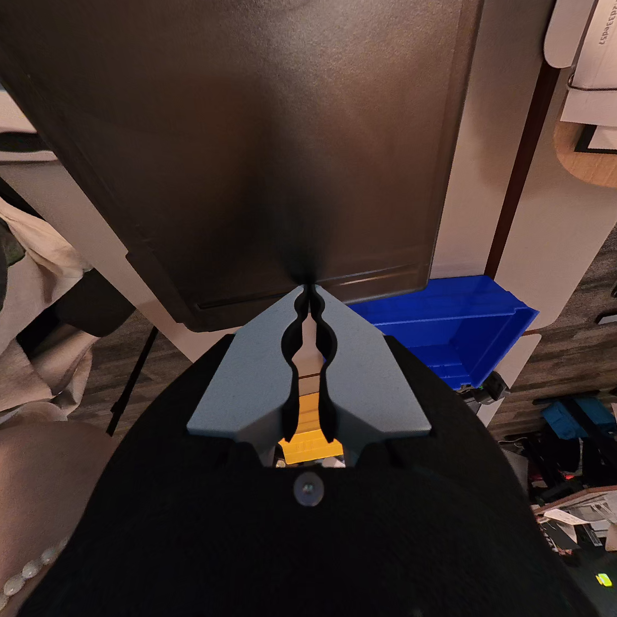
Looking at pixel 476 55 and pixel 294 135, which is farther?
pixel 476 55

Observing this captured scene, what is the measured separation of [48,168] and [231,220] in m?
0.32

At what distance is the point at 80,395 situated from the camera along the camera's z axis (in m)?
0.60

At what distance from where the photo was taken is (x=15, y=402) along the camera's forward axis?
45.5 cm

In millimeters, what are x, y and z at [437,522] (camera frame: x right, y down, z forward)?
(23, 38, 45)

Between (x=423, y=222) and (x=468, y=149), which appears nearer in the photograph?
(x=423, y=222)

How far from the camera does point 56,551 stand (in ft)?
0.49

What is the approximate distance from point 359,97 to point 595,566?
647.1 cm

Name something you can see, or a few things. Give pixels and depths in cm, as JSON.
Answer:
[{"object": "cabinet", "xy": [267, 139], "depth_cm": 10.2}]

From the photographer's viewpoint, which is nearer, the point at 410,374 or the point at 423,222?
the point at 410,374

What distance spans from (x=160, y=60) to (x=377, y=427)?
0.13 metres

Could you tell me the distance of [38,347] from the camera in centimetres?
53.8

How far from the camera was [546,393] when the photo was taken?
8.126ft

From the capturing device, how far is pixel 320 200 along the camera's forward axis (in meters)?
0.12

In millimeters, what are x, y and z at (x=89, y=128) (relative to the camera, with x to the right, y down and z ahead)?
(-80, -66, 94)

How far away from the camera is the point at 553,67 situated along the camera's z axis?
25.8 centimetres

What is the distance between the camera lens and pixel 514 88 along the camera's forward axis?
268mm

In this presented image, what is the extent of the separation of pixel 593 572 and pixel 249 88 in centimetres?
662.9
